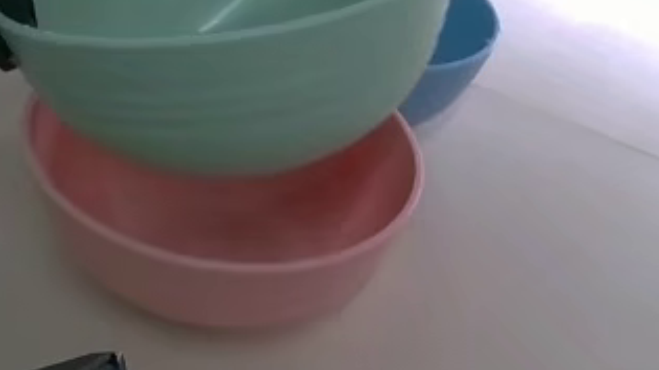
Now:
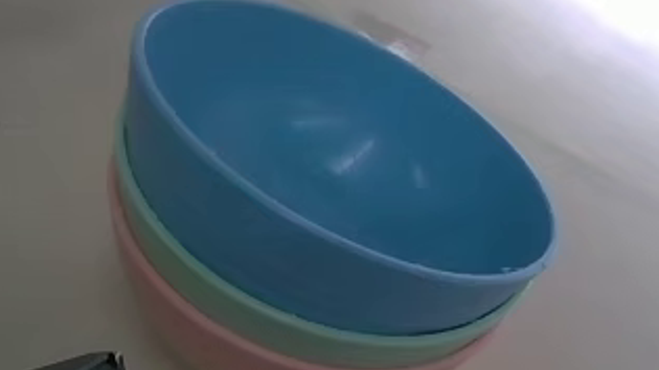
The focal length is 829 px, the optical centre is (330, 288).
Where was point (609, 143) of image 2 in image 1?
[502, 66]
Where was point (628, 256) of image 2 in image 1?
[529, 170]
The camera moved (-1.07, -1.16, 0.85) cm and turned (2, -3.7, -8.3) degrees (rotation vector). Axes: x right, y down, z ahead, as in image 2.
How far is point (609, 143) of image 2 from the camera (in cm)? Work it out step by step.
In image 1: (502, 66)
Lens distortion: small
Corrected for the turn = (502, 66) rotated by (-2, 3.7, 8.3) degrees = (585, 124)
Disparity in x = 585 - 609 = -24 px
Pixels from centre = 585 - 330 = 255 px
Depth = (focal length * move right - pixels from centre * move ahead) / disparity = (829 * (-1.07) - 255 * 0.85) / (-24) = (-887.03 - 216.75) / (-24) = -1103.78 / (-24) = 46.0 cm
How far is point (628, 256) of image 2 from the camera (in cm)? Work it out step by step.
In image 1: (529, 170)
Lens distortion: small
Corrected for the turn = (529, 170) rotated by (-2, 3.7, 8.3) degrees = (599, 232)
Disparity in x = 599 - 628 = -29 px
Pixels from centre = 599 - 330 = 269 px
Depth = (focal length * move right - pixels from centre * move ahead) / disparity = (829 * (-1.07) - 269 * 0.85) / (-29) = (-887.03 - 228.65) / (-29) = -1115.68 / (-29) = 38.5 cm
